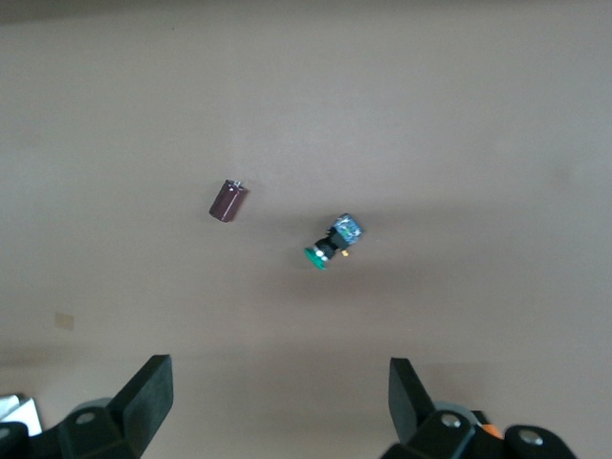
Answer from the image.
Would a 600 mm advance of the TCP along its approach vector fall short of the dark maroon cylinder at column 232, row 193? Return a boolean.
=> False
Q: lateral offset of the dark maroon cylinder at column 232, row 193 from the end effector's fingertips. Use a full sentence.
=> Measured left/right from the fingertips, the dark maroon cylinder at column 232, row 193 sits 8.5 cm to the left.
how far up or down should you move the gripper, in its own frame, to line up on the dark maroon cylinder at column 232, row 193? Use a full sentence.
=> The up/down move of the end effector in its own frame that lines it up with the dark maroon cylinder at column 232, row 193 is 7.1 cm up.
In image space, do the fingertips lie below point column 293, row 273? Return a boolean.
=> True.
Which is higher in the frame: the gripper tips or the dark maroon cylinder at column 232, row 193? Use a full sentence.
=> In the frame, the dark maroon cylinder at column 232, row 193 appears higher than the gripper tips.
